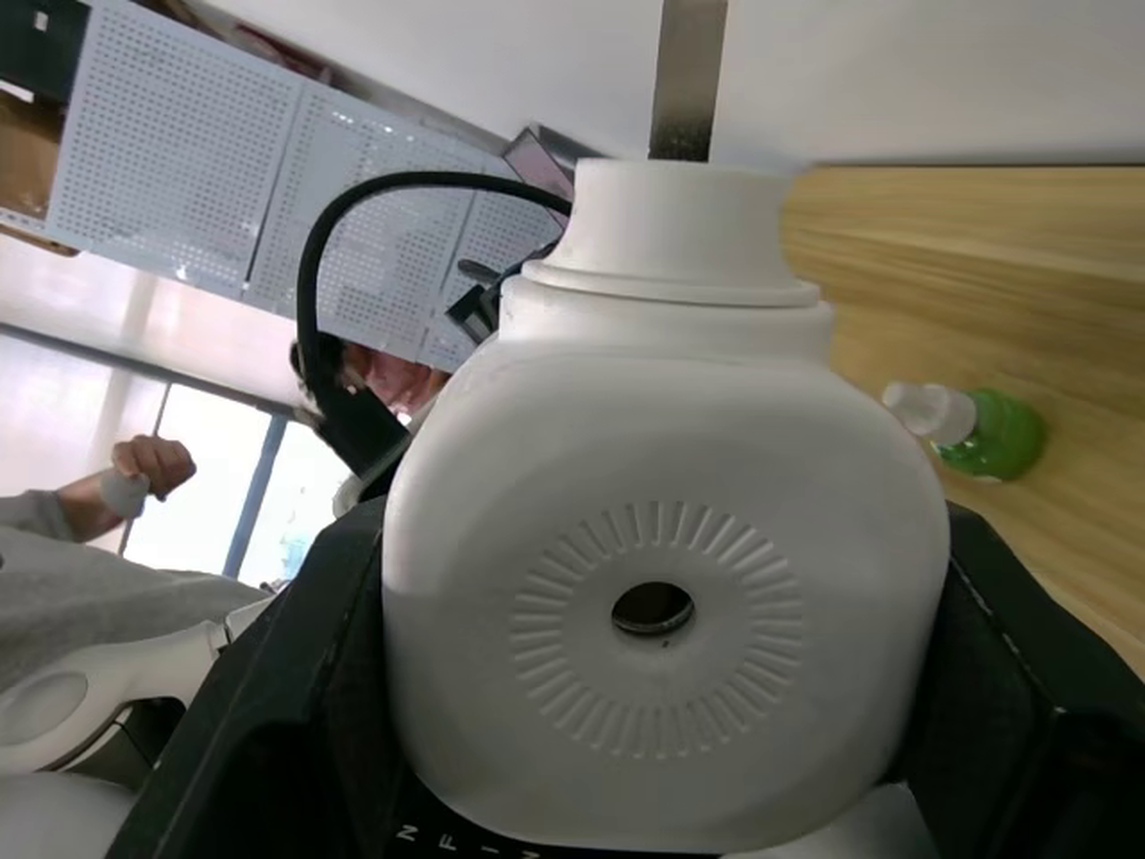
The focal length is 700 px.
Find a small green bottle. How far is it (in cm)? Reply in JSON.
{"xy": [979, 430], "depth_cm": 32.6}
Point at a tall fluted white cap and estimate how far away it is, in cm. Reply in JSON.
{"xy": [936, 412], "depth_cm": 32.3}
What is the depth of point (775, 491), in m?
0.065
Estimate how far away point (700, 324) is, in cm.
6.7
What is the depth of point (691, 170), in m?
0.066
